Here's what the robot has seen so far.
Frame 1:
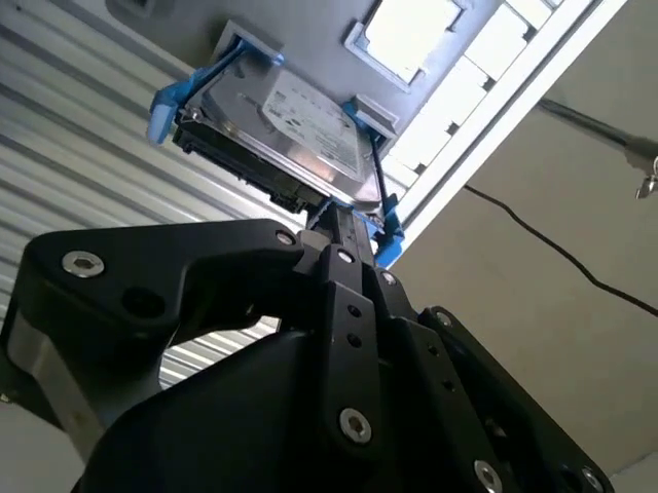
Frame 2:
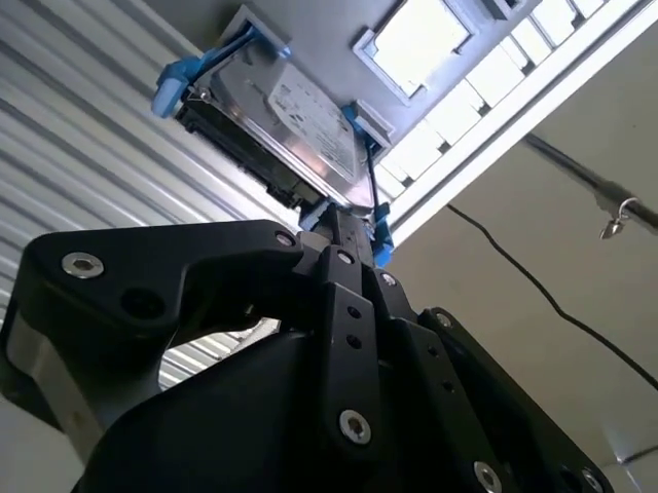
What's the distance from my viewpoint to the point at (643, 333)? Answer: 161.4 centimetres
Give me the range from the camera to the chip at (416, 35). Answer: 27.2 centimetres
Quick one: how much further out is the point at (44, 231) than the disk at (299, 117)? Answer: 16.0 centimetres
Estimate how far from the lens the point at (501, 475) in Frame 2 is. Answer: 6.8 centimetres
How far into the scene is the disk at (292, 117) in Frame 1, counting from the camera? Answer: 21.1 centimetres
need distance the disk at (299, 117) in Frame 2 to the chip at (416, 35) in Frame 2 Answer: 12.4 centimetres
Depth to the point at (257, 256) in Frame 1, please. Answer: 10.1 centimetres
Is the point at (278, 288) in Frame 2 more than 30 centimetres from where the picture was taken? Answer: no
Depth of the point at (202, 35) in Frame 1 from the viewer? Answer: 28.8 centimetres
